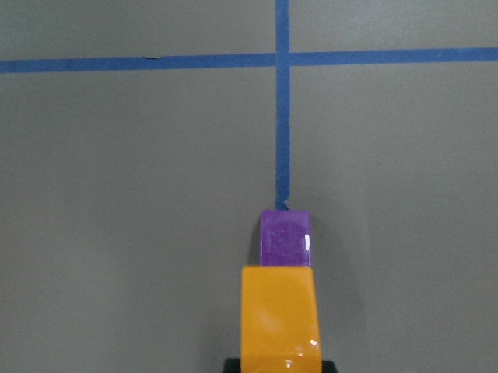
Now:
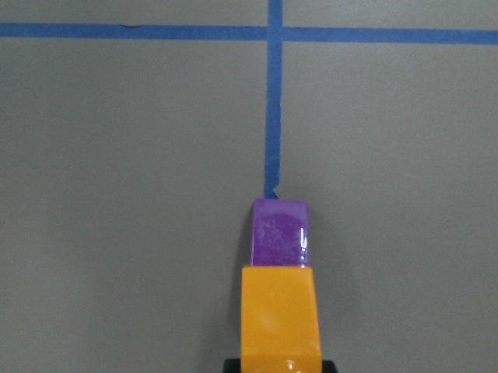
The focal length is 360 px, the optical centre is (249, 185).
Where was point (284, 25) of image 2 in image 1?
[291, 51]
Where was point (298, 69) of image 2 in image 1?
[305, 91]
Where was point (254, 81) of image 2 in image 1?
[265, 103]
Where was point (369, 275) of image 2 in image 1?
[375, 280]
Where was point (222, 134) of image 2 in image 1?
[237, 152]
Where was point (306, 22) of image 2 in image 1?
[311, 47]
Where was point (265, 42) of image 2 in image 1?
[274, 67]
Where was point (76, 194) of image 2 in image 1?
[108, 210]
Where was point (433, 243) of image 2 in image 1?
[435, 249]
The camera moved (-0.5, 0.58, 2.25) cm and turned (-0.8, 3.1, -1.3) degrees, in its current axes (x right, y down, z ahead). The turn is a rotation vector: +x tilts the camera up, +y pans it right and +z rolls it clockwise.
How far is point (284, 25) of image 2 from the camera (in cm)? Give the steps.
In image 1: (291, 51)
Lens distortion: small
Without the rotation = (291, 51) rotated by (0.8, -3.1, 1.3) degrees = (275, 47)
Parallax in y = 47 - 25 = 22 px
Pixels from centre = 47 - 185 = -138 px
Depth = (focal length * move down - pixels from centre * move ahead) / parallax = (360 * 0.58 - (-138) * 2.25) / 22 = (208.8 - (-310.5)) / 22 = 519.3 / 22 = 23.6 cm
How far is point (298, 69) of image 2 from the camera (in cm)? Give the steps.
In image 1: (305, 91)
Lens distortion: small
Without the rotation = (305, 91) rotated by (0.8, -3.1, 1.3) degrees = (288, 87)
Parallax in y = 87 - 69 = 18 px
Pixels from centre = 87 - 185 = -98 px
Depth = (focal length * move down - pixels from centre * move ahead) / parallax = (360 * 0.58 - (-98) * 2.25) / 18 = (208.8 - (-220.5)) / 18 = 429.3 / 18 = 23.9 cm
